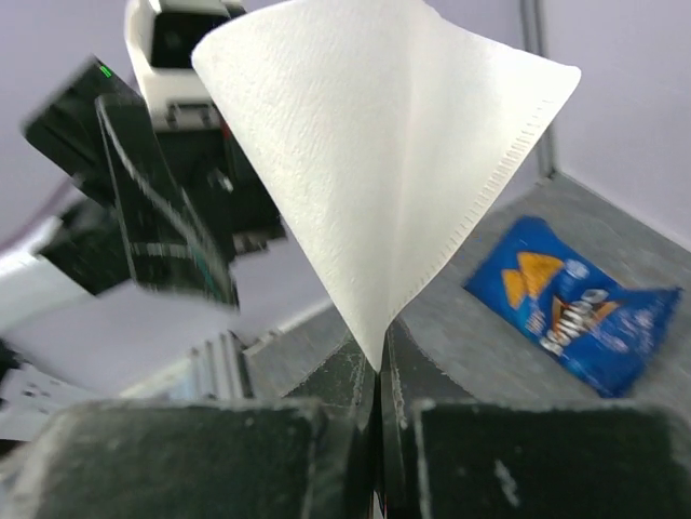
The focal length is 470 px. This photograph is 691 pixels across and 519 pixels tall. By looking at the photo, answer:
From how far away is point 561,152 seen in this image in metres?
0.88

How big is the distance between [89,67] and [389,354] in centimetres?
30.6

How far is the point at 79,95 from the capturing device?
30.5 cm

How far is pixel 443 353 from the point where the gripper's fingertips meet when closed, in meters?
0.59

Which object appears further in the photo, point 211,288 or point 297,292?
point 297,292

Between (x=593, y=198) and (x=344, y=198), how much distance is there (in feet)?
2.78

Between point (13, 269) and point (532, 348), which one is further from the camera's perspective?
point (532, 348)

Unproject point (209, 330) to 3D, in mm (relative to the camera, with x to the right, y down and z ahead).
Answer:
(-260, 137, 927)

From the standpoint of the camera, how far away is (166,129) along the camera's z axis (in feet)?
0.84

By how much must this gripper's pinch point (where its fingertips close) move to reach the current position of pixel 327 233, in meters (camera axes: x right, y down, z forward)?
(-0.015, -0.024, -0.045)

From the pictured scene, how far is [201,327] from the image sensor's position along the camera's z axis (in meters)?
0.92

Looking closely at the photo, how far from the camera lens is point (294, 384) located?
77.4 cm

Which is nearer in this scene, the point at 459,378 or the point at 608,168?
the point at 459,378

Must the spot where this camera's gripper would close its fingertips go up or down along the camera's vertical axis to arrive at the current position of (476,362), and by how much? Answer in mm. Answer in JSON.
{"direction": "down", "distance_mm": 135}

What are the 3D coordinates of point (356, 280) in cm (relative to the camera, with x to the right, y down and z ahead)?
(0.3, 0.5, 10.6)

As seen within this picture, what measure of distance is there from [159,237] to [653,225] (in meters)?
0.76

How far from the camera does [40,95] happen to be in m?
0.62

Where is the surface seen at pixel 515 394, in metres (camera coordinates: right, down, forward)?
(0.233, 0.184, 0.617)

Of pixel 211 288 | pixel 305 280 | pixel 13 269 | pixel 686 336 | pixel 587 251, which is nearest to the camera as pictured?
pixel 211 288

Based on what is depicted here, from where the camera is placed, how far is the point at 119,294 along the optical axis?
821 mm

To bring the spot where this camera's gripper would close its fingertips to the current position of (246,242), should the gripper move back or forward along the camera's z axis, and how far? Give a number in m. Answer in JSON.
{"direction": "forward", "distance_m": 0.155}

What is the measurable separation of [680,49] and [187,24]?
0.59m

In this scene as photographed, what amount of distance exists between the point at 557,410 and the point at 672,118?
0.74 metres

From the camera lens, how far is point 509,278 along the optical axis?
0.68m

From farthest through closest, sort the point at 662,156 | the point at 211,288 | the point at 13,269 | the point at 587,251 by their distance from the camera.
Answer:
1. the point at 587,251
2. the point at 662,156
3. the point at 13,269
4. the point at 211,288

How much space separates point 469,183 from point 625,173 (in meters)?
0.78

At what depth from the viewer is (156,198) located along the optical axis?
0.24 m
